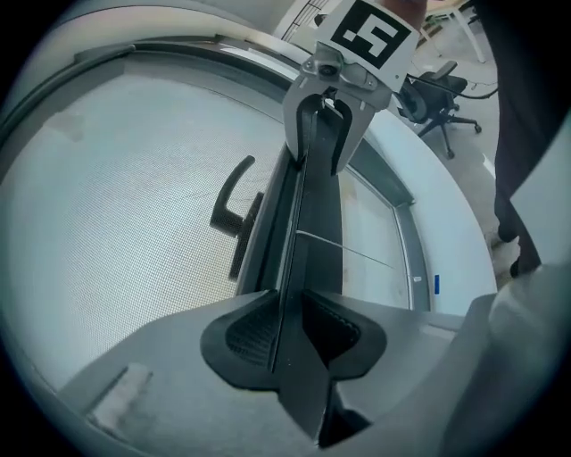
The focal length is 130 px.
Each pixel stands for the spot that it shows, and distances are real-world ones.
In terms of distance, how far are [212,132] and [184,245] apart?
0.23 m

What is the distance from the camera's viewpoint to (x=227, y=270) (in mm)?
148

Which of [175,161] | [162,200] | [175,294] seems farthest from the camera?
[175,161]

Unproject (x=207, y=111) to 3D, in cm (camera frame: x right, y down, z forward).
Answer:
(-18.7, -26.9, 23.5)

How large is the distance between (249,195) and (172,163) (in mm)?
134

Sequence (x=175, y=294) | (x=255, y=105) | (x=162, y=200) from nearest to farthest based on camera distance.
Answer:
(x=175, y=294), (x=162, y=200), (x=255, y=105)

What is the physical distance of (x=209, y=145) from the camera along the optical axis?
0.20 meters

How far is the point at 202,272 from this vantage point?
5.30 inches

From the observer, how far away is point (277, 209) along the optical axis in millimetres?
135

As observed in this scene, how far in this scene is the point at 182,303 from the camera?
112mm

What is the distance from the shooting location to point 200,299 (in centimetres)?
12.3

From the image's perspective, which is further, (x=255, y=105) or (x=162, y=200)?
(x=255, y=105)

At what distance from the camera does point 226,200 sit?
16.6 cm

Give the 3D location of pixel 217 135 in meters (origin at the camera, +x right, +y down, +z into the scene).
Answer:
(-0.137, -0.177, 0.221)

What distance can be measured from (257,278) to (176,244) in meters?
0.11

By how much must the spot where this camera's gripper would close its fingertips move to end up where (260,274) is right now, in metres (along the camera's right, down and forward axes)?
(-0.031, -0.009, 0.004)

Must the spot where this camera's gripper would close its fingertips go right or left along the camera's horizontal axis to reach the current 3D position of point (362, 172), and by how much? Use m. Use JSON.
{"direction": "right", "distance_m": 0.273}

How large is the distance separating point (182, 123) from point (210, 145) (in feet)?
0.31

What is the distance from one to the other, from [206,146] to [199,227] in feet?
0.50

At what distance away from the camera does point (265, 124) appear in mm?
311

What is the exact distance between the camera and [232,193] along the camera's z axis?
186mm

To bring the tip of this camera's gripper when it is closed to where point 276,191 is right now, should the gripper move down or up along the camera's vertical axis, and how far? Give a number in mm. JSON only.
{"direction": "up", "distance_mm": 89}

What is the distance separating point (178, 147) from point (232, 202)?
14.3 cm

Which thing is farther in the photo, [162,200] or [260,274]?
[162,200]

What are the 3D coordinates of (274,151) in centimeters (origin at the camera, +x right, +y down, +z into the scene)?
(-2.7, -16.2, 27.6)

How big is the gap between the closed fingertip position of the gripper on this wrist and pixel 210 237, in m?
0.12
